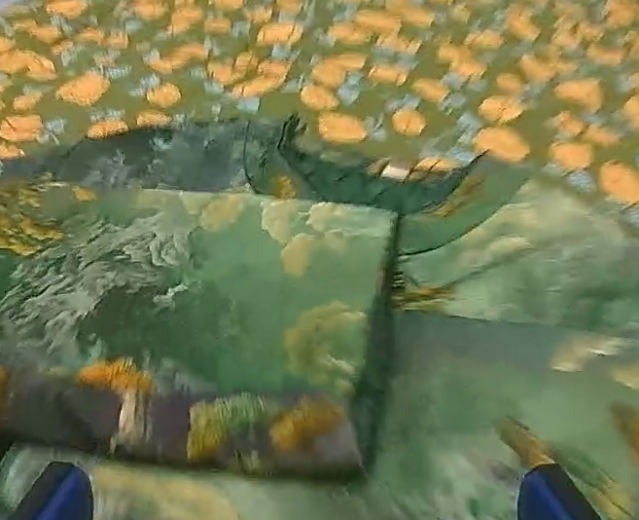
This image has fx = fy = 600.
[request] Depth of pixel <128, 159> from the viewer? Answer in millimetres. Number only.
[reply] 350
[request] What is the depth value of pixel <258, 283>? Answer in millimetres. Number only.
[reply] 259
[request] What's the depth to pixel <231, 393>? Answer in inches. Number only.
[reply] 9
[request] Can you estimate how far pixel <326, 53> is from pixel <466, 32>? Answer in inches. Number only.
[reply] 7
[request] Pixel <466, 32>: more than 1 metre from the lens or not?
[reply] nope
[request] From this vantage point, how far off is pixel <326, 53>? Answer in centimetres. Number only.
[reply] 56
